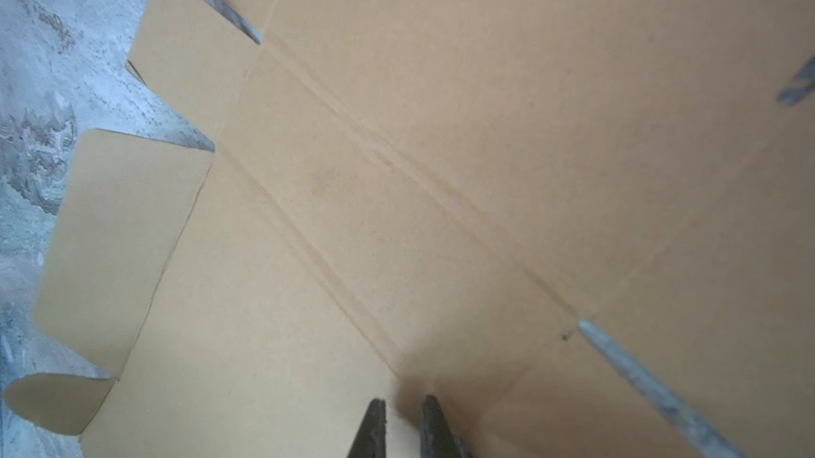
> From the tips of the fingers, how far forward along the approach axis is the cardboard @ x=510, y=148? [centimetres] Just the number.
2.4
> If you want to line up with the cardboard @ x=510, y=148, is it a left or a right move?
right
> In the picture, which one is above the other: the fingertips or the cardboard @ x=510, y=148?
the cardboard @ x=510, y=148
